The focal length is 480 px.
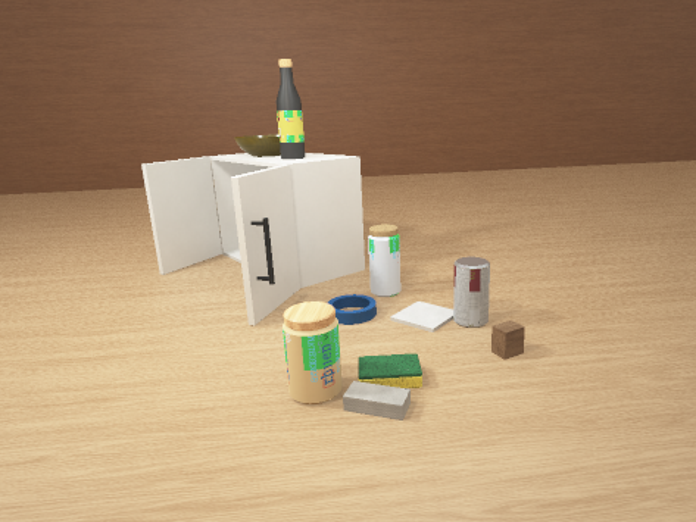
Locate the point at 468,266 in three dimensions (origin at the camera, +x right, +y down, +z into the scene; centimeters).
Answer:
(21.8, 1.1, 85.7)

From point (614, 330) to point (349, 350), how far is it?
47.9 cm

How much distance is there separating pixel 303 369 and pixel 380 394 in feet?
0.36

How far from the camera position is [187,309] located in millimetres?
1067

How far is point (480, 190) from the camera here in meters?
2.39

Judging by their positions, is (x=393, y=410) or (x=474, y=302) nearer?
(x=393, y=410)

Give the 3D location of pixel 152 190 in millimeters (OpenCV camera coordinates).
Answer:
(-493, -179, 1250)

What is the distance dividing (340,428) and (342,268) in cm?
61.7

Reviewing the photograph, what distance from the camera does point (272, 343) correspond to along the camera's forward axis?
884 mm

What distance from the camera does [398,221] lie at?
5.909ft

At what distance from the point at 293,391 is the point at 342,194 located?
59.4 centimetres

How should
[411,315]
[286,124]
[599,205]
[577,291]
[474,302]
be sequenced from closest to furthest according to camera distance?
[474,302] → [411,315] → [577,291] → [286,124] → [599,205]

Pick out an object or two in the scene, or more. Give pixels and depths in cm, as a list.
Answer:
- jar [312,352]: 66.0 cm
- bowl [259,144]: 124.9 cm
- can [471,291]: 86.6 cm

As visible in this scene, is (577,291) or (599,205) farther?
(599,205)

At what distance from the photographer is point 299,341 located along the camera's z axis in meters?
0.66

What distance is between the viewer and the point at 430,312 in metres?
0.95

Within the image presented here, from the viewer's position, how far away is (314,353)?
0.66 meters

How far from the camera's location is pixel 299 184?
1094 millimetres
